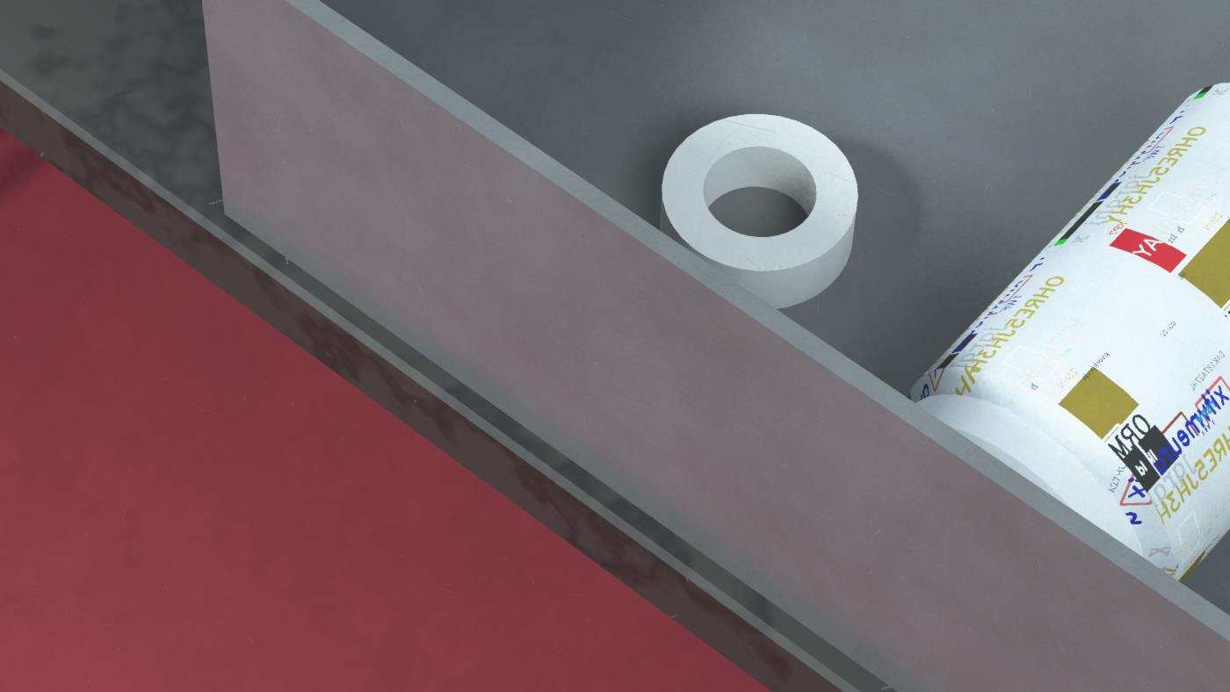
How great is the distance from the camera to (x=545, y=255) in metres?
0.980

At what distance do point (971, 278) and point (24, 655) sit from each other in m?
0.996

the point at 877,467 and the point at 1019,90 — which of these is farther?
the point at 1019,90

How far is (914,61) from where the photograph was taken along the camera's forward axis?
1.127 m

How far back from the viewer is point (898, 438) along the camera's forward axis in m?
0.922

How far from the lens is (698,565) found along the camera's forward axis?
103.0 cm

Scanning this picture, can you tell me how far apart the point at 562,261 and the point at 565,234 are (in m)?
0.012

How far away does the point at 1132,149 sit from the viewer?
1110mm

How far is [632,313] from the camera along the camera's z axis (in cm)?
97.0

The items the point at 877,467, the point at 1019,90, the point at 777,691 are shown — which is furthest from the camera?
the point at 1019,90

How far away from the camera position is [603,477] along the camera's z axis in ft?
3.420

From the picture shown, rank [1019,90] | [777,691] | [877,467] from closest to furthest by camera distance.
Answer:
1. [877,467]
2. [777,691]
3. [1019,90]

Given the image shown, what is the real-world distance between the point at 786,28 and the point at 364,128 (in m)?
0.180

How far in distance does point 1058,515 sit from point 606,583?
1.115m

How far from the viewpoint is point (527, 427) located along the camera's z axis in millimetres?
1053

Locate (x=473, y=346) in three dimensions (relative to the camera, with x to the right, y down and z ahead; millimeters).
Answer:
(-38, 0, 1042)

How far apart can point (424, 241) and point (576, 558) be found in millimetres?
1004

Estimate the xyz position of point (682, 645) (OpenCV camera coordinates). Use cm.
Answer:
(3.5, 15.6, 198.6)

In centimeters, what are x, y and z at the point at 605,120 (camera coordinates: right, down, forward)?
(-0.3, -6.6, 111.2)

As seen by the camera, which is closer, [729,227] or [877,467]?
[877,467]

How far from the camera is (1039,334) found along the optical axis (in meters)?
0.972
